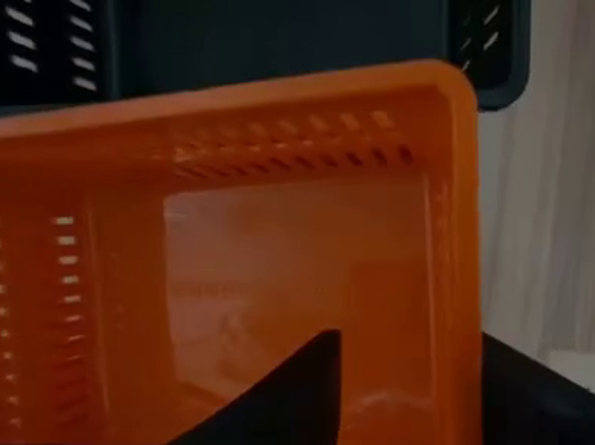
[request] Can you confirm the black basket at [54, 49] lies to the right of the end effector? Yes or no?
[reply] No.
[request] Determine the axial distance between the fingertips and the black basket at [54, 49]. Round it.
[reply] Still 8 cm.
